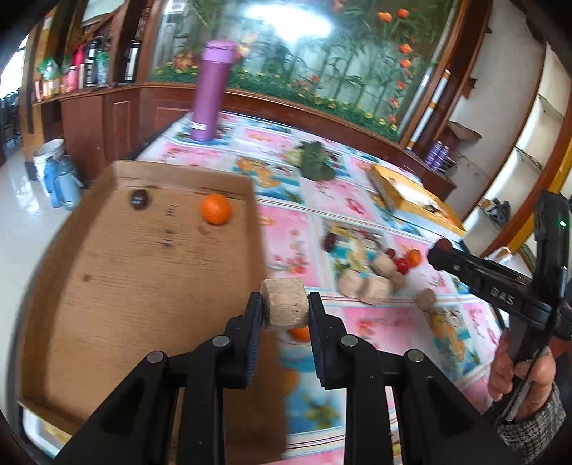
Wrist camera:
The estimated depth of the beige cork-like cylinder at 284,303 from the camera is 10.4 cm.
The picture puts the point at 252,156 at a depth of 41.1 cm.
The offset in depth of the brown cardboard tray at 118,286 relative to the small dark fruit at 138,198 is -5.9 cm.
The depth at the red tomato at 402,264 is 28.1 cm.
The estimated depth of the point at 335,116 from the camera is 119.3 cm.
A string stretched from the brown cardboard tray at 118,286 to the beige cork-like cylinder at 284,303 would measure 16.2 cm.
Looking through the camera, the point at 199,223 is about 24.2 cm away.
